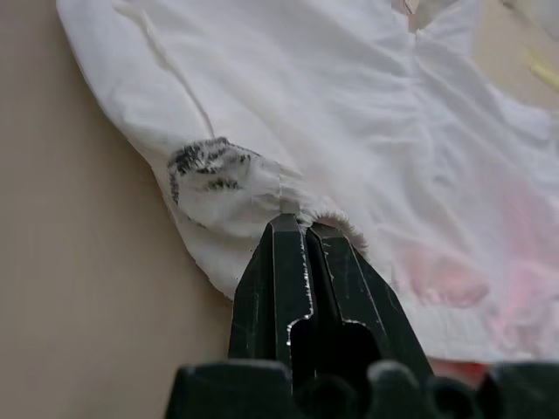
Question: which is deeper pixel (307, 299) or pixel (424, 178)
Answer: pixel (424, 178)

Question: Camera-to-pixel (394, 85) range (inches)?
Answer: 11.3 in

Question: What's the depth of pixel (427, 148) in this frame (inches)?
Answer: 10.4 in

Question: In this image, which is closer: pixel (162, 14) or pixel (396, 156)?
Answer: pixel (162, 14)

Question: Find the distance between pixel (307, 299) and pixel (141, 245). (Unit: inches)
Answer: 4.1 in

Question: Please tell me the depth of pixel (141, 245) as seen from the camera. (Unit: inches)
Answer: 5.7 in

Question: If I drew a straight line from pixel (396, 156) to pixel (424, 178), how long would it be (inches)?
Answer: 1.0 in

